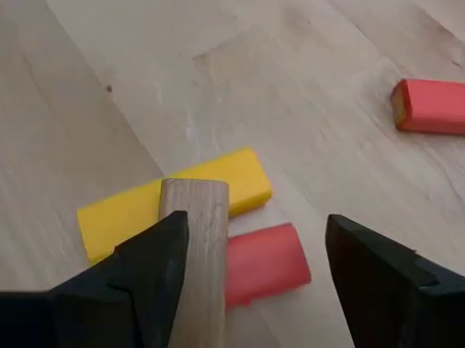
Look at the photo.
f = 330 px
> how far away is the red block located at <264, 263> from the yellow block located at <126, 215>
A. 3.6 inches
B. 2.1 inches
B.
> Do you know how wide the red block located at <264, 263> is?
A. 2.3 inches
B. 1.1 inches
B.
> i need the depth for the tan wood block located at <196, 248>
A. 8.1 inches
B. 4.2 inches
B.
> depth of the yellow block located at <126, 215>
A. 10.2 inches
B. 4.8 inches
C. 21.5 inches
B.
